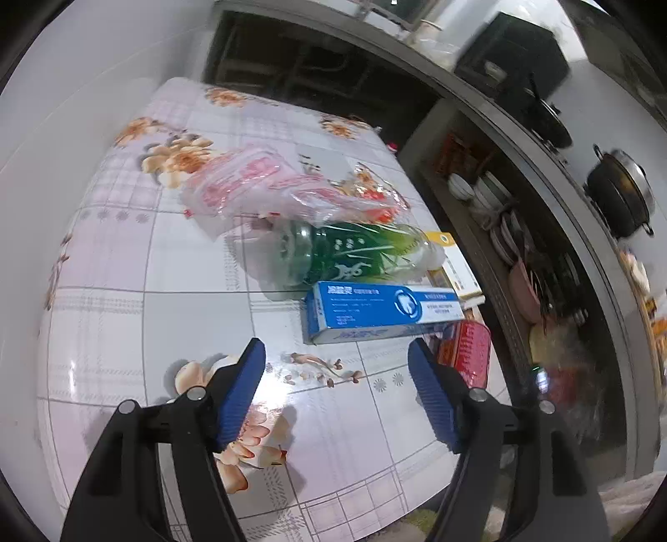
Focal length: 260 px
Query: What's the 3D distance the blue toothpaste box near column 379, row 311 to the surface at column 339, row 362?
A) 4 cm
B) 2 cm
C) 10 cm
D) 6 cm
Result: D) 6 cm
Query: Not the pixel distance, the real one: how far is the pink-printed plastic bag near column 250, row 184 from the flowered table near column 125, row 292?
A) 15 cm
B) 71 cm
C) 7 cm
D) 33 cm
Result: A) 15 cm
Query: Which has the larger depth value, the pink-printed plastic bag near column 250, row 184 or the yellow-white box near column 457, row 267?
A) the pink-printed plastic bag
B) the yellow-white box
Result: B) the yellow-white box
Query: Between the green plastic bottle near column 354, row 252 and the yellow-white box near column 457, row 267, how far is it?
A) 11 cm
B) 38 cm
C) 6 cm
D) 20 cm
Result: D) 20 cm
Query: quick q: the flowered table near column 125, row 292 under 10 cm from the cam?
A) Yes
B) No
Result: B) No
